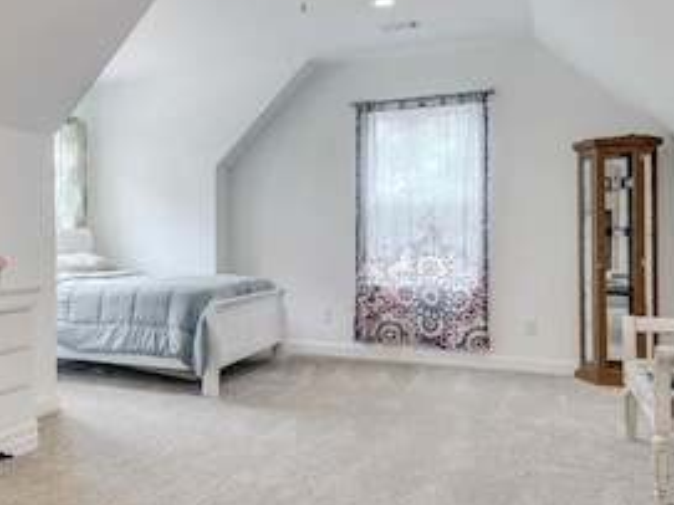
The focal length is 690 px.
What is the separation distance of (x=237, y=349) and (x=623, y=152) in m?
3.11

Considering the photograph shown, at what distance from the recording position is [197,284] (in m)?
4.96

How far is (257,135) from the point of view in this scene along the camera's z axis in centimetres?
660

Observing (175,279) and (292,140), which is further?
(292,140)

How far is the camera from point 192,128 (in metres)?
6.45

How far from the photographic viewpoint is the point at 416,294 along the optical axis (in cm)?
624

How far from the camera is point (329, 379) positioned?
5412mm

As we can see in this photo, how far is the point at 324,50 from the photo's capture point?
6.02 metres

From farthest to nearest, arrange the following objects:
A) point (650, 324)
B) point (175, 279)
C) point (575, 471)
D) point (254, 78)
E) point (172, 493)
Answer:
point (254, 78)
point (175, 279)
point (650, 324)
point (575, 471)
point (172, 493)

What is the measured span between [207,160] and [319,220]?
118 cm

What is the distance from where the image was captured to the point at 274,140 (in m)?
6.62

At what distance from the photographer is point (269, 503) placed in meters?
2.84

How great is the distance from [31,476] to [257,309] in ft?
8.91

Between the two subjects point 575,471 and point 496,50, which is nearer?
point 575,471

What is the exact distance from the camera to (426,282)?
6.23 metres

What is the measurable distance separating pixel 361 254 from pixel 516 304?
129 cm

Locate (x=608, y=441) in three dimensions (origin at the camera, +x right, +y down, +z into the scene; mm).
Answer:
(1341, 984, 4051)

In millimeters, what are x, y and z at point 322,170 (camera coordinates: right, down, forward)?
(-191, -754, 6487)

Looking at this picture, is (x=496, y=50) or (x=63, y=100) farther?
(x=496, y=50)

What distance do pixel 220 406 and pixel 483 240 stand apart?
2761 millimetres

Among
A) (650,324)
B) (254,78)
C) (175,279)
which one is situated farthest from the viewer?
(254,78)

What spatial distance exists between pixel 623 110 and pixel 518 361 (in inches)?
81.8

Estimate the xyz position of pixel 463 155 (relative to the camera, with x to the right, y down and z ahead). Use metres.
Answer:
(0.97, -0.80, 6.12)
